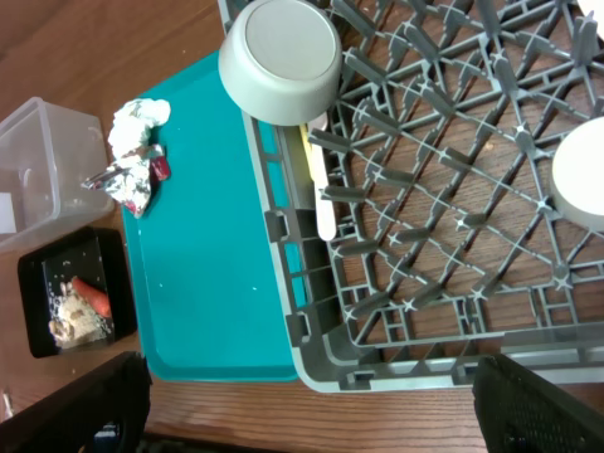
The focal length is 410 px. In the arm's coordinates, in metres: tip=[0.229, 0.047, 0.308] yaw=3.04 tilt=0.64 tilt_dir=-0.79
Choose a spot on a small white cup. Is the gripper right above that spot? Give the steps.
Small white cup: pixel (282, 49)
Going straight down, the gripper lands at: (485, 252)
Offset right in the image ≈ -0.153 m
Offset up in the image ≈ 0.174 m
Image right, in the arm's axes = (cos(yaw), sin(yaw)) = (cos(3.04), sin(3.04)) = (-0.995, 0.101)
Image up, in the arm's axes = (-sin(yaw), cos(yaw)) = (-0.101, -0.995)
Move = offset right · image right + offset up · image up = -0.153 · (-0.995, 0.101) + 0.174 · (-0.101, -0.995) = (0.135, -0.189) m
Target = tip + move = (0.229, 0.047) + (0.135, -0.189) = (0.364, -0.142) m
Distance to move = √(0.135² + (-0.189)²) = 0.232 m
Lined up (within 0.02 m)? 0.232 ≥ 0.02, so no
